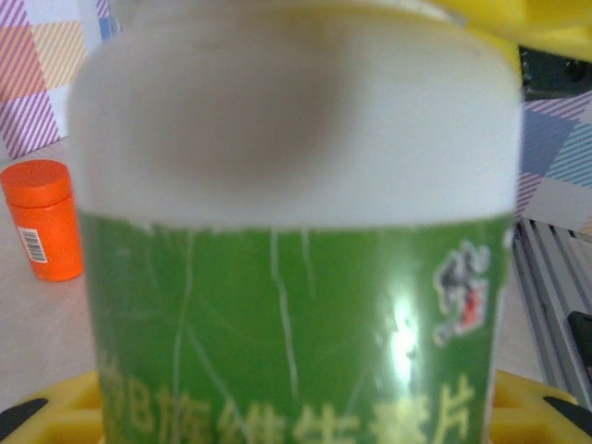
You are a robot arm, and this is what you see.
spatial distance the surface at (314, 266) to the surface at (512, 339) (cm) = 42.0
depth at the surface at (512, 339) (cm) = 37.8
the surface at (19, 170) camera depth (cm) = 30.9
